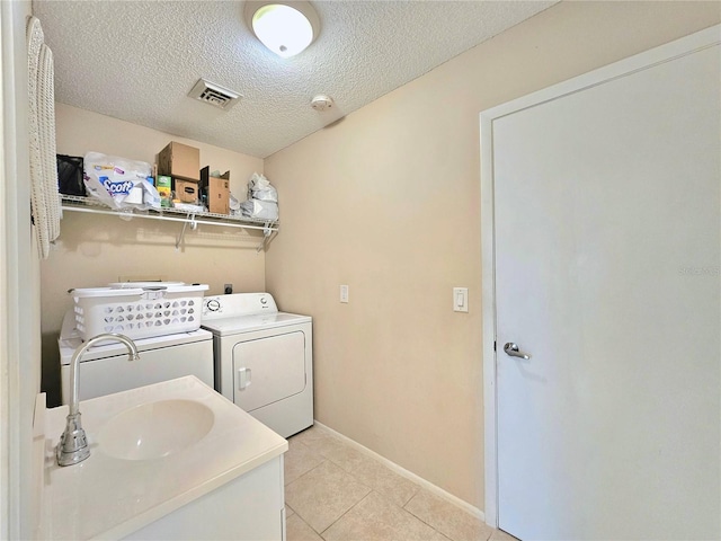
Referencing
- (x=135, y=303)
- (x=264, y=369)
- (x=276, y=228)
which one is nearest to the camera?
(x=135, y=303)

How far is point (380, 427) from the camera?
1.97 metres

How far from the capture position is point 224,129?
2320 mm

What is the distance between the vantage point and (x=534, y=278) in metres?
1.33

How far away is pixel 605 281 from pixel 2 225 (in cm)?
162

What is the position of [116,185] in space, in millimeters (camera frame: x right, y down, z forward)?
(-1515, -528, 1844)

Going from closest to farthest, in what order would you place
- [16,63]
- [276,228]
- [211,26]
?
[16,63]
[211,26]
[276,228]

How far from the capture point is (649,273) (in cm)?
108

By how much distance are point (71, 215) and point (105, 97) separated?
0.80 metres

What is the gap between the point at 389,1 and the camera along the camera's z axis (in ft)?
4.09

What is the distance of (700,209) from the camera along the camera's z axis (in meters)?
1.00

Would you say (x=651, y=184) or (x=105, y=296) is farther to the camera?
(x=105, y=296)

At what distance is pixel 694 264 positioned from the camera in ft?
3.30

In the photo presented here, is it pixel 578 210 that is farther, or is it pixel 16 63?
pixel 578 210

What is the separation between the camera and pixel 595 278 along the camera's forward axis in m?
1.19

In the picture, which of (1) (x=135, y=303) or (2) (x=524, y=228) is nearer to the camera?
(2) (x=524, y=228)

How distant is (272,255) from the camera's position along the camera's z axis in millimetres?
2887

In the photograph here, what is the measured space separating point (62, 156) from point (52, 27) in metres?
0.72

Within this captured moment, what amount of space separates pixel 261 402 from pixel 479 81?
2371 mm

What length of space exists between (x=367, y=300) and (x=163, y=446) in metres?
1.29

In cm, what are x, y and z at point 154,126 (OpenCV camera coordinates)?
(-157, -110, 227)

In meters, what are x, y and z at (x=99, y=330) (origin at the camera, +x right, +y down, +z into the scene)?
(-1.38, 0.32, 1.57)

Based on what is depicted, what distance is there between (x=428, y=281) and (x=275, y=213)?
1653 millimetres
